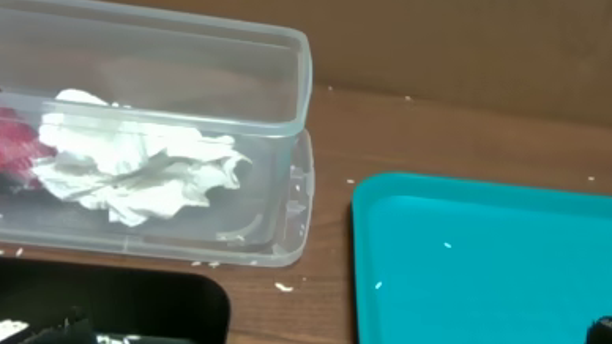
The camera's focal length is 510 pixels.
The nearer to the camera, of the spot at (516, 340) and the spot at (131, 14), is the spot at (516, 340).
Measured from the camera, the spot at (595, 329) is 9 cm away.
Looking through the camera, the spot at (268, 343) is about 29 cm away.
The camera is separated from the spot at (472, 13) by 56 cm.
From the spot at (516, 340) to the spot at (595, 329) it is 24 cm.
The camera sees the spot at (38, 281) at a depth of 27 cm.
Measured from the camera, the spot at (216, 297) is 27 cm away.
